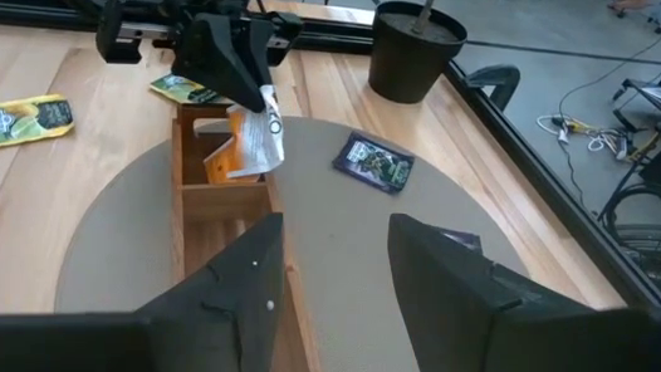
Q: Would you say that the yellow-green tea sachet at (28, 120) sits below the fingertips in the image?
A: No.
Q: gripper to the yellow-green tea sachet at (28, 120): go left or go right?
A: Left.
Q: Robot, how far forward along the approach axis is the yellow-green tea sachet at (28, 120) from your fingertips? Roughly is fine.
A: 0.28 m.
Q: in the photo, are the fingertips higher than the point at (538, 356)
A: Yes.
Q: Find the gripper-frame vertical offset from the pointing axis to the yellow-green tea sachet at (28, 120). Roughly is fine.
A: Down: 0.04 m.
